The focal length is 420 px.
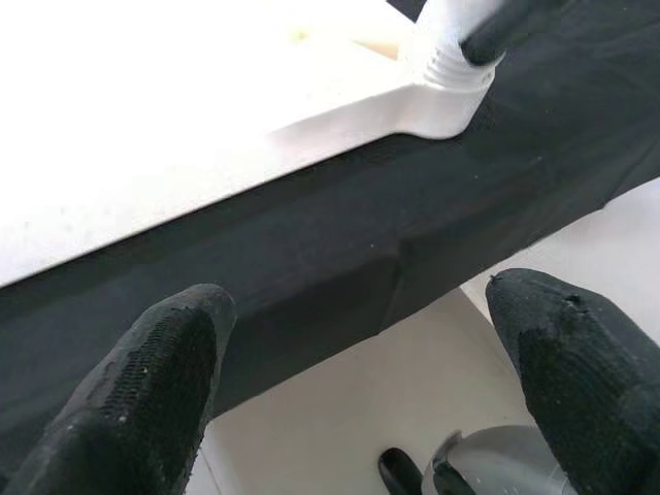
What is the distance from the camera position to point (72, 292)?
18.0cm

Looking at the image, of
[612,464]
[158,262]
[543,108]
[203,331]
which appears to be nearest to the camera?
[612,464]

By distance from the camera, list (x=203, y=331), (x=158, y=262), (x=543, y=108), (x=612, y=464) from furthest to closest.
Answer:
(x=543, y=108) → (x=158, y=262) → (x=203, y=331) → (x=612, y=464)

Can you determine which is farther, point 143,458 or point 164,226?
point 164,226

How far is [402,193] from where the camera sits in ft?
0.780

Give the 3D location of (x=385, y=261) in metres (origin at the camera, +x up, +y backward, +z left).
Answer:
(-0.008, -0.223, -0.026)

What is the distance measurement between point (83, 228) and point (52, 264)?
0.019 meters

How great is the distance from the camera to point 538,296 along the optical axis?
81mm

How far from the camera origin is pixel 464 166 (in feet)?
0.837

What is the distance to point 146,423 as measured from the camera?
0.204 ft

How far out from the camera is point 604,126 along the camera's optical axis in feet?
0.968

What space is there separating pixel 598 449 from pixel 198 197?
18.9 centimetres

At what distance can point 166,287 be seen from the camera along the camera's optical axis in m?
0.188

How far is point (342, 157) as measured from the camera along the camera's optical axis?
0.245 m

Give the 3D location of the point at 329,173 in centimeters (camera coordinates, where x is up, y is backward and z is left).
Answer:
(4.0, -23.7, 0.3)

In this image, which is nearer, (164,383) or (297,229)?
(164,383)

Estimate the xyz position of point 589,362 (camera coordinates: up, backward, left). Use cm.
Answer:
(-1.8, -6.6, -3.9)

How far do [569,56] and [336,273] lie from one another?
279 millimetres

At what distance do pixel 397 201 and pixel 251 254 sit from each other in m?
0.085

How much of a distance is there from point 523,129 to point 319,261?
0.173m

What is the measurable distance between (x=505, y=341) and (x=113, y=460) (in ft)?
0.250

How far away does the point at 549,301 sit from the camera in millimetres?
78
